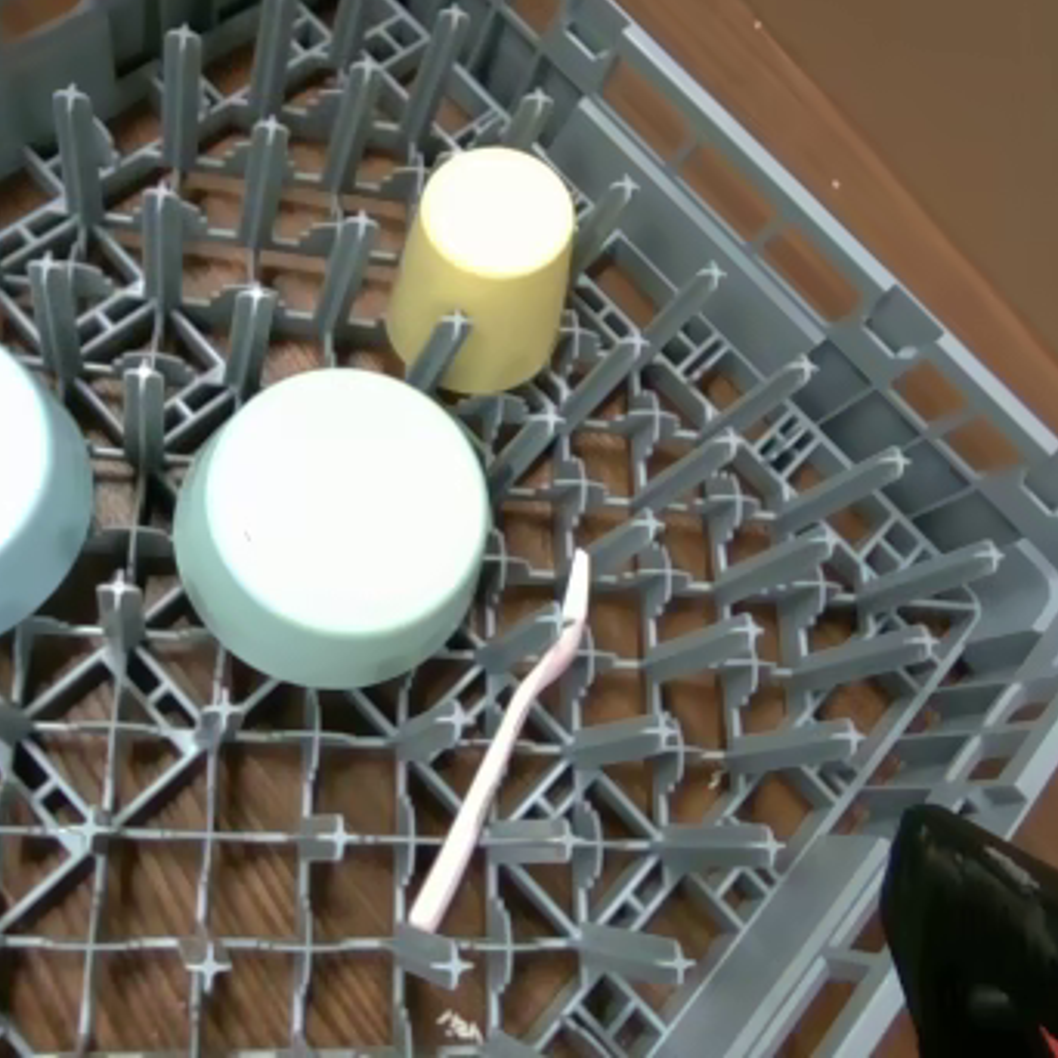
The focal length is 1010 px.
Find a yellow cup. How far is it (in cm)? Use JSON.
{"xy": [490, 252], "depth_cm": 37.0}
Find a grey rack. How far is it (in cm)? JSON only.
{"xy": [870, 567], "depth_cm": 47.5}
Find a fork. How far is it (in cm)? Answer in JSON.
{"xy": [499, 756], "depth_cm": 38.0}
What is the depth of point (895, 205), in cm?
57.7
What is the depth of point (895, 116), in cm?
57.2
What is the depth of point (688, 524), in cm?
47.0
